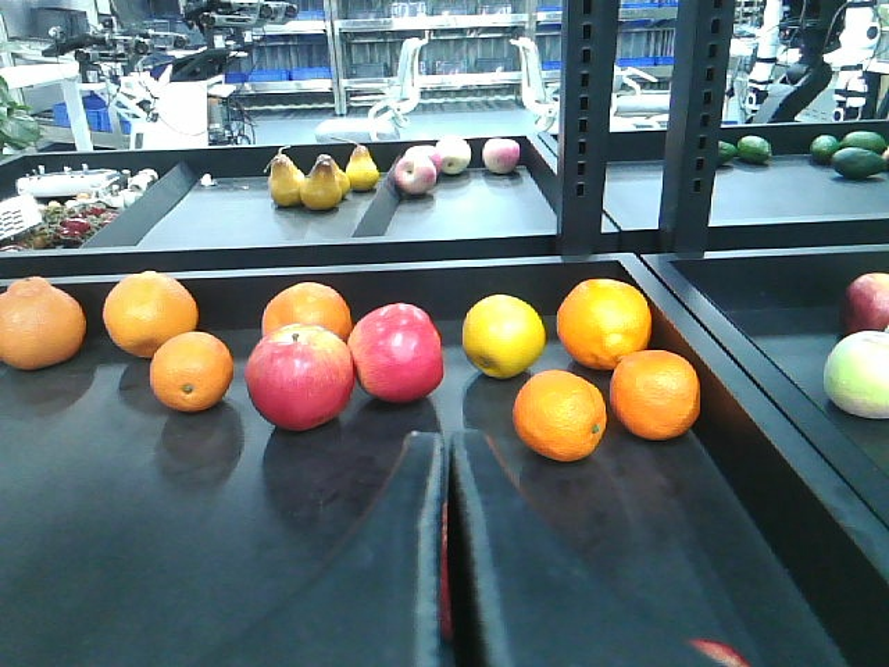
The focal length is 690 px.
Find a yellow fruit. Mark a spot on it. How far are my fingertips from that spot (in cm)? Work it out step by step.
Where the fingertips would meet: pixel (444, 488), depth ≈ 12.0 cm
Yellow fruit: pixel (504, 334), depth ≈ 66.5 cm
Ahead = object depth − fingertip depth = 66.5 − 12.0 = 54.5 cm
Right of the fingertips ≈ 5.9 cm
Down from the fingertips ≈ -1.3 cm
Straight-line distance = √(ahead² + right² + down²) = √(54.5² + 5.9² + (-1.3)²) = 54.8 cm
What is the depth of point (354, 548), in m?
0.080
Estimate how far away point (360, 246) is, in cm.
90.0
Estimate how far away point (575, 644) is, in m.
0.061
